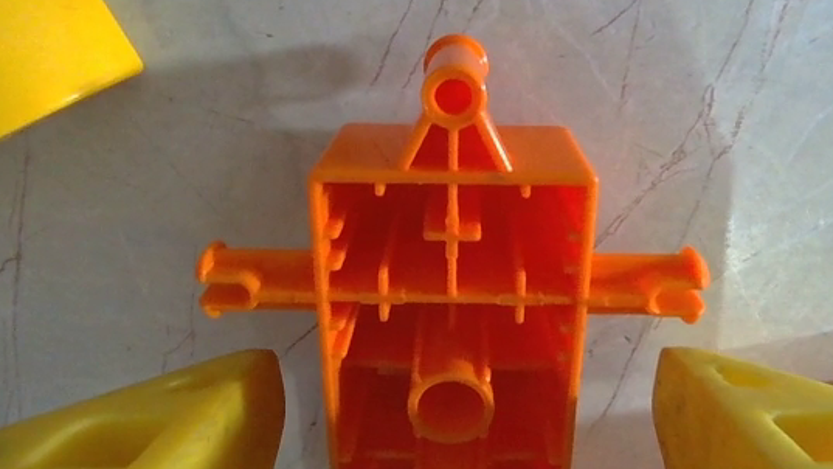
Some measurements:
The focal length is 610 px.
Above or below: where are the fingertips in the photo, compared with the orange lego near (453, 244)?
below
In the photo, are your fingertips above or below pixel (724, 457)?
above
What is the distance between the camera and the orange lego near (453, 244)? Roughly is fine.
~3 inches
